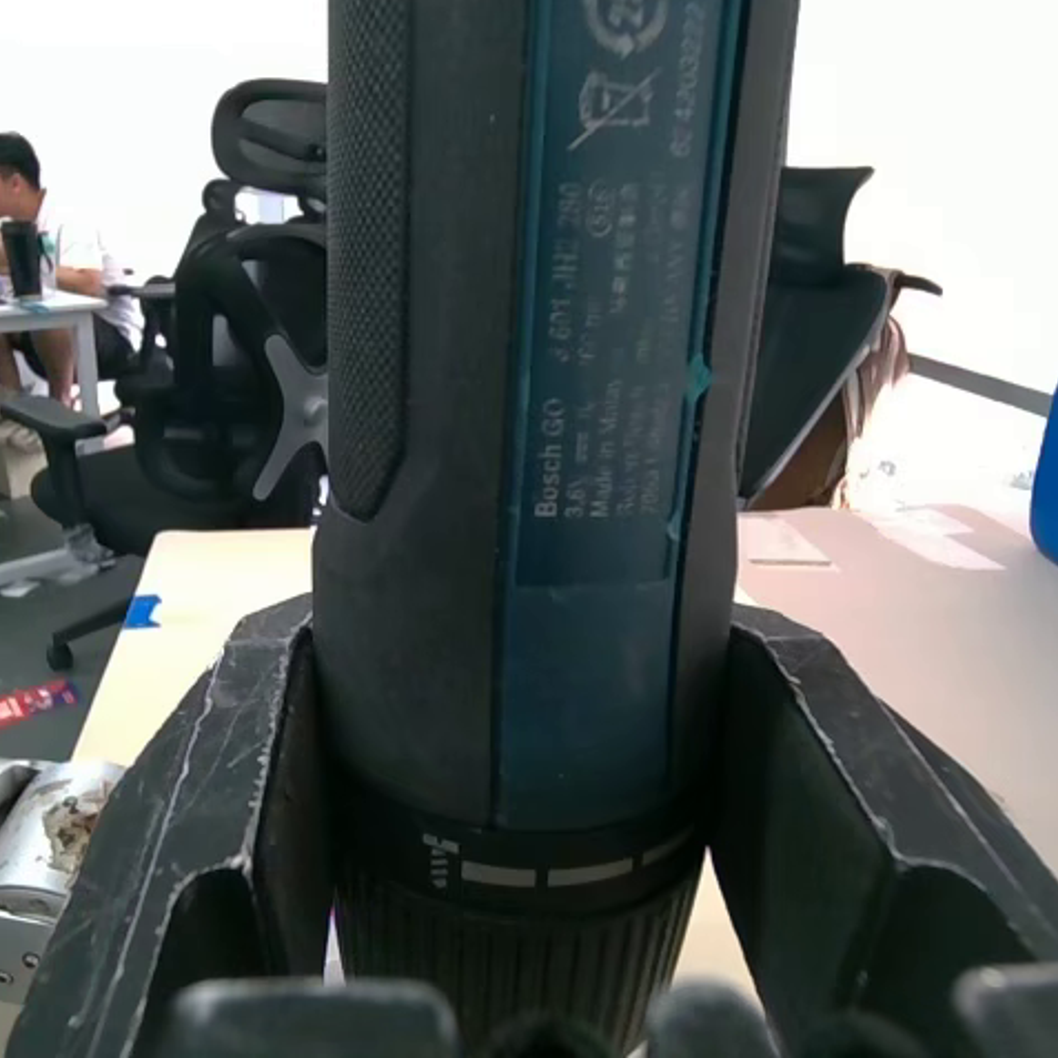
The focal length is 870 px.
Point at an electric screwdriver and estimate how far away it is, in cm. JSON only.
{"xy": [557, 165], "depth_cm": 5.7}
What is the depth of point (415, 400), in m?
0.06
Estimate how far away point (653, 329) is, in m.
0.06
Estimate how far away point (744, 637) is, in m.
0.07
